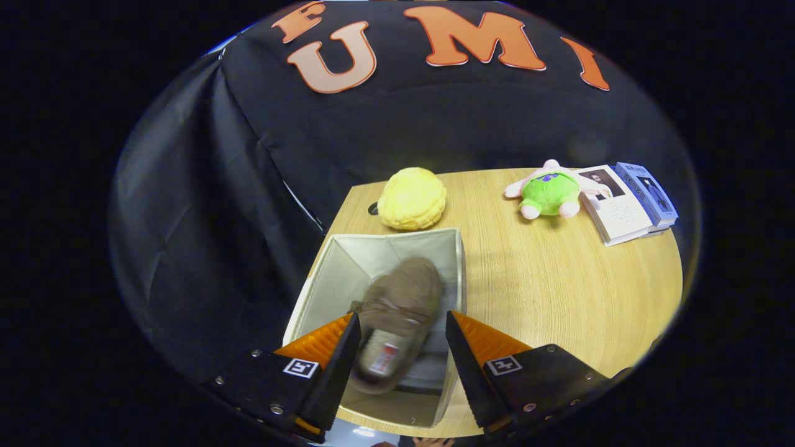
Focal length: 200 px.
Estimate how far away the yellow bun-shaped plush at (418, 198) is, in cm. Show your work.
Physical span ≈ 14.6 cm
Edges: (379, 198), (446, 198)
Span in pixels = 446 - 379 = 67 px
Distance = focal length × physical span / span in pixels = 200 × 14.6 / 67 = 43.6 cm
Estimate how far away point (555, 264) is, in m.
0.314
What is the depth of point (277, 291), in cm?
72.0
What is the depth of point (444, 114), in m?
0.503
